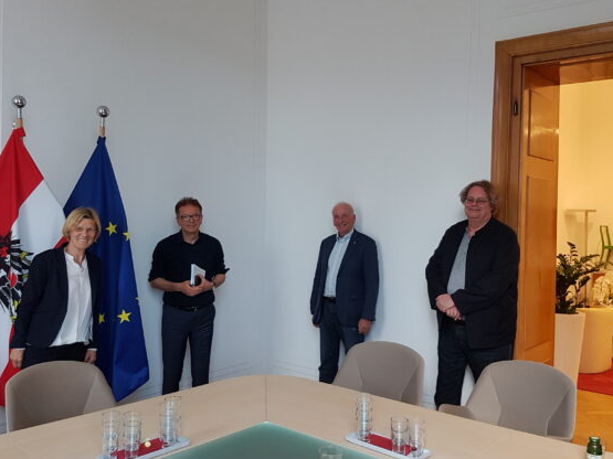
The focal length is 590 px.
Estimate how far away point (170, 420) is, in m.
2.359
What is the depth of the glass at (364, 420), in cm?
226.0
